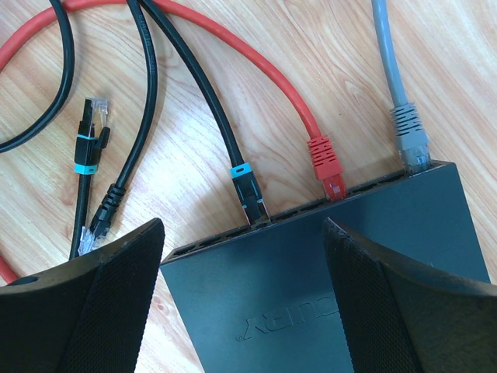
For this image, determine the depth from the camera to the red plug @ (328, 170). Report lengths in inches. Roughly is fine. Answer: About 6 inches
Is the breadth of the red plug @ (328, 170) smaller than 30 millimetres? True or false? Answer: True
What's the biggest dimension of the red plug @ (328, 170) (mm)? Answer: About 33 millimetres
